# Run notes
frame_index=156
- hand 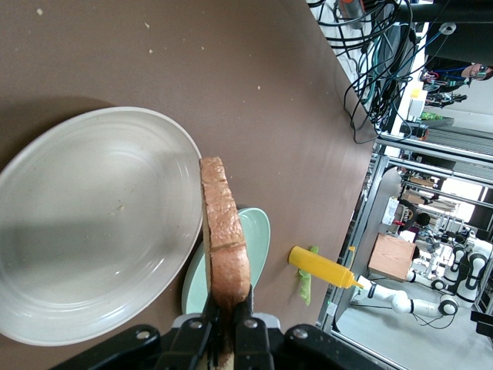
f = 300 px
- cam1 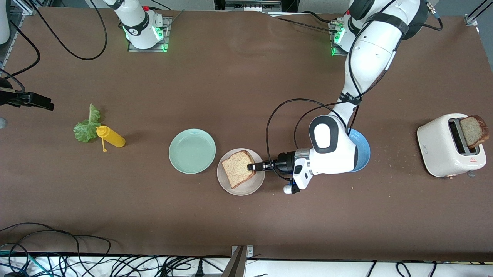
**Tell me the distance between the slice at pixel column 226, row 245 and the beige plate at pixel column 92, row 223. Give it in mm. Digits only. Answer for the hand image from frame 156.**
156

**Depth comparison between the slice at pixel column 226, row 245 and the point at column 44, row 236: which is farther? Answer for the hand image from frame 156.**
point at column 44, row 236

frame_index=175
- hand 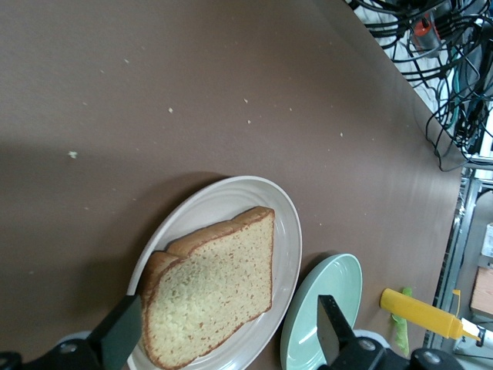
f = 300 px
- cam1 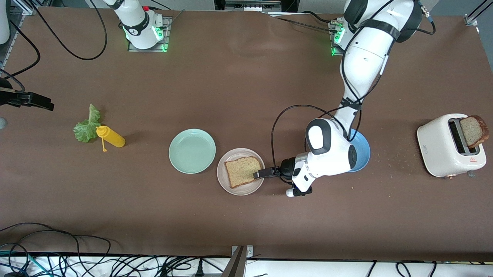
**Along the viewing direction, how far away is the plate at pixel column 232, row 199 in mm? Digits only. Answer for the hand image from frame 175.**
267

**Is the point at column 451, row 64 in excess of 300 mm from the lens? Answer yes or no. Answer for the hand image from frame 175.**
yes

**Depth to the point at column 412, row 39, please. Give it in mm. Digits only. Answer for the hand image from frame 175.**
542

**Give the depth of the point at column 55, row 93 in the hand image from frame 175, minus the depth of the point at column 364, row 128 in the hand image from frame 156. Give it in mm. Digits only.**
-841

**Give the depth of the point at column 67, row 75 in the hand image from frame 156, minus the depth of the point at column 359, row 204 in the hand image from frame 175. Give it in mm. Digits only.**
-296

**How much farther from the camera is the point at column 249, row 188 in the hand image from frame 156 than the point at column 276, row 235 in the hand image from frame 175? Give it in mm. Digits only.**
142

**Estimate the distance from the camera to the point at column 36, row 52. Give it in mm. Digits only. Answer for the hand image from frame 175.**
158

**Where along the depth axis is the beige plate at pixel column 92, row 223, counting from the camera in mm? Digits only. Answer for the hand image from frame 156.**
241

